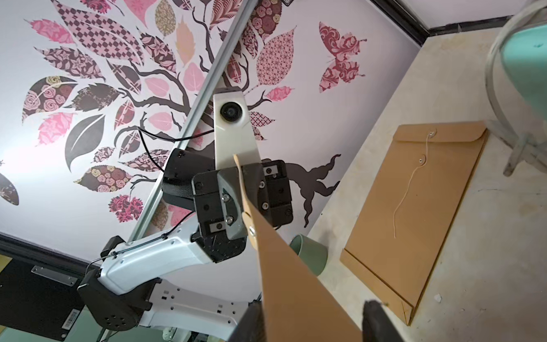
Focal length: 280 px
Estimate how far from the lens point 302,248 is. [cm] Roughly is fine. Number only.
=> 68
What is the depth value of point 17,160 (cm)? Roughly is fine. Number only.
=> 78
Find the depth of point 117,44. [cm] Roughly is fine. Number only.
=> 71
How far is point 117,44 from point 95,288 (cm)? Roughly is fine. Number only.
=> 53
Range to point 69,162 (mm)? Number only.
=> 794
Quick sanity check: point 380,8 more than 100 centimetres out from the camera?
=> No
